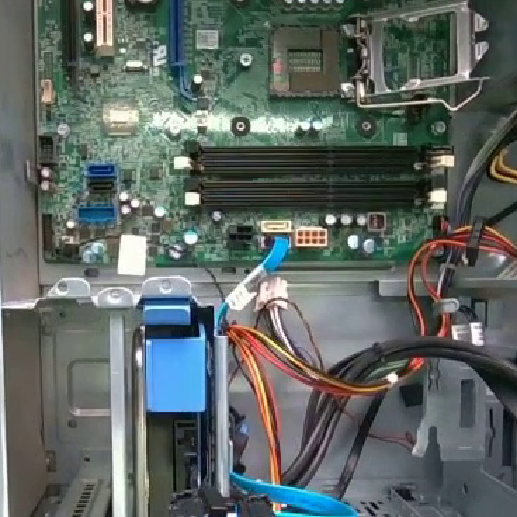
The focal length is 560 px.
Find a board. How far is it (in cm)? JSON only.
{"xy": [110, 115], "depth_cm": 33.7}
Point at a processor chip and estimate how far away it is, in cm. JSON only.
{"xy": [306, 70], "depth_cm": 33.6}
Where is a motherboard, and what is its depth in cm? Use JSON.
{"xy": [205, 131], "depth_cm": 33.8}
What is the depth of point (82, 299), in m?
0.21
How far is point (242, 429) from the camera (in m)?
0.35
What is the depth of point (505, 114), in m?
0.35
